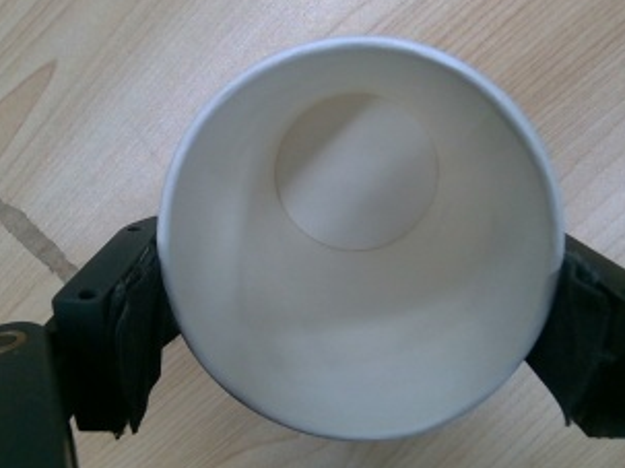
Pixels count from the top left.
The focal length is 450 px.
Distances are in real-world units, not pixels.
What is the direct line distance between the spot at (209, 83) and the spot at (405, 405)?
4.8 inches
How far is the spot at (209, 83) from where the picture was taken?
6.1 inches
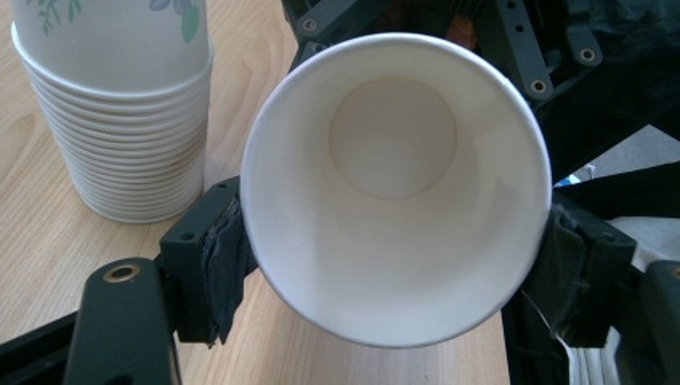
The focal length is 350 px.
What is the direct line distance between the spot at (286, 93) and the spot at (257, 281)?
6.3 inches
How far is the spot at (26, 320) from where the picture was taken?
6.5 inches
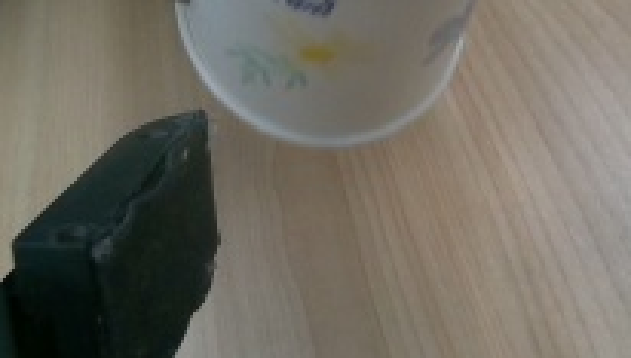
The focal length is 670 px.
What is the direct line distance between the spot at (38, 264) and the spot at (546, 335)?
5.6 inches
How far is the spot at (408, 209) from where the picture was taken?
8.1 inches
